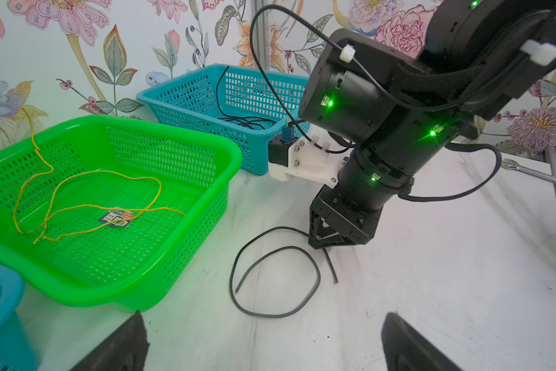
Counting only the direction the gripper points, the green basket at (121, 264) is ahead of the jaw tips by 185 mm.
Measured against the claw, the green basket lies left.
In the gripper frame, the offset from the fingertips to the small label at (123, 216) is 226 mm to the left, 120 mm down and 265 mm forward.
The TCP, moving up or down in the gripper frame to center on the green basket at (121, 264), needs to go 140 mm down.
